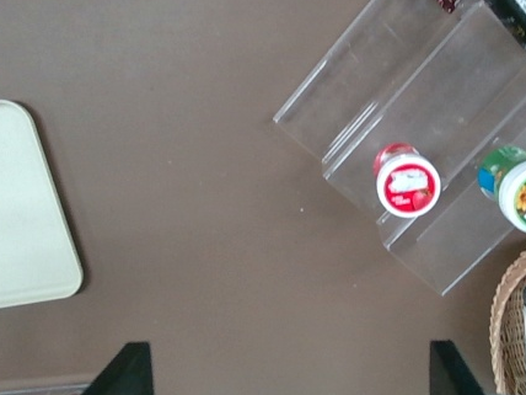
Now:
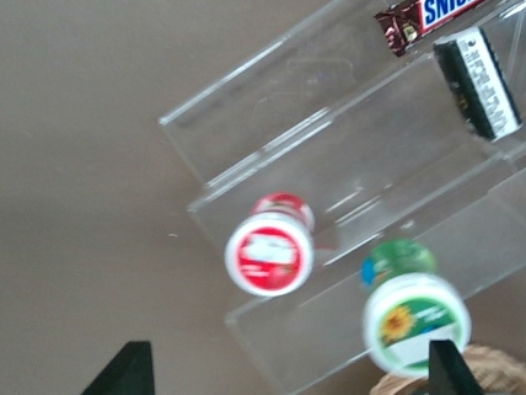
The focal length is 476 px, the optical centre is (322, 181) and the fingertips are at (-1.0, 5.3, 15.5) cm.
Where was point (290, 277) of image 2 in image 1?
[428, 197]
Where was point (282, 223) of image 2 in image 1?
[411, 159]
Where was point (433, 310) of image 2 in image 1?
out of view
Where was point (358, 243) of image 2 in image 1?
[459, 166]
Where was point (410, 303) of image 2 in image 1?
out of view
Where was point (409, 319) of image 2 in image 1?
out of view
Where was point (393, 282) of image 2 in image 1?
[514, 170]
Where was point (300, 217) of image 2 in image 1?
[418, 154]
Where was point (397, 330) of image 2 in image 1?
out of view
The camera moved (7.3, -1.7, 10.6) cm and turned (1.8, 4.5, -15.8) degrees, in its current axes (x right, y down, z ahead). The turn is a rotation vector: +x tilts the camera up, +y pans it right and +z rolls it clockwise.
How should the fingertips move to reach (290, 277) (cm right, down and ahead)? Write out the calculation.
Same point in image 1: (428, 197)
Lens distortion: small
Corrected for the turn = (428, 197) rotated by (-1.8, -4.5, 15.8) degrees = (380, 234)
Parallax in x = 380 - 290 = 90 px
Pixels from centre = 380 - 322 = 58 px
Depth = (focal length * move right - pixels from centre * move ahead) / parallax = (476 * 7.3 - 58 * 10.6) / 90 = (3474.8 - 614.8) / 90 = 2860 / 90 = 31.8 cm
Right of the camera = (x - centre x) * depth / focal length = (290 - 322) * 31.8 / 476 = -2.1 cm
Down from the camera = (y - centre y) * depth / focal length = (277 - 181) * 31.8 / 476 = 6.4 cm
From the fingertips = (right, down, depth) - fingertips = (-2.1, 6.4, 31.8) - (-1.0, 5.3, 15.5) = (-1.1, 1.1, 16.3) cm
Between the fingers? no
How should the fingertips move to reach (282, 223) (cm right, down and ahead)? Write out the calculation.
Same point in image 1: (411, 159)
Lens distortion: small
Corrected for the turn = (411, 159) rotated by (-1.8, -4.5, 15.8) degrees = (374, 194)
Parallax in x = 374 - 282 = 92 px
Pixels from centre = 374 - 322 = 52 px
Depth = (focal length * move right - pixels from centre * move ahead) / parallax = (476 * 7.3 - 52 * 10.6) / 92 = (3474.8 - 551.2) / 92 = 2923.6 / 92 = 31.8 cm
Right of the camera = (x - centre x) * depth / focal length = (282 - 322) * 31.8 / 476 = -2.7 cm
Down from the camera = (y - centre y) * depth / focal length = (223 - 181) * 31.8 / 476 = 2.8 cm
From the fingertips = (right, down, depth) - fingertips = (-2.7, 2.8, 31.8) - (-1.0, 5.3, 15.5) = (-1.7, -2.5, 16.3) cm
Between the fingers? no
